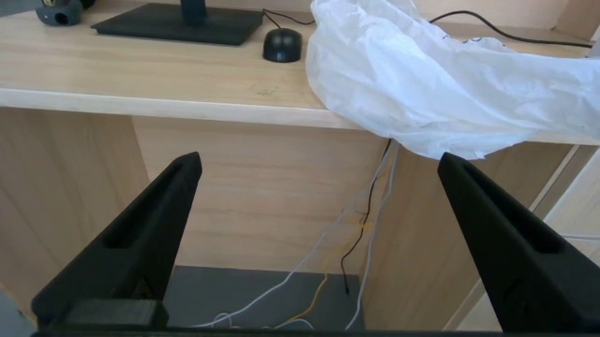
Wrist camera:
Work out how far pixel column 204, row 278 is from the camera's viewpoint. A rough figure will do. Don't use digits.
One hundred eleven centimetres.
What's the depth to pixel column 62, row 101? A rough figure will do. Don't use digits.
Thirty-one centimetres.
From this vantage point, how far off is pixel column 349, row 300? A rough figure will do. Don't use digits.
One hundred eight centimetres.
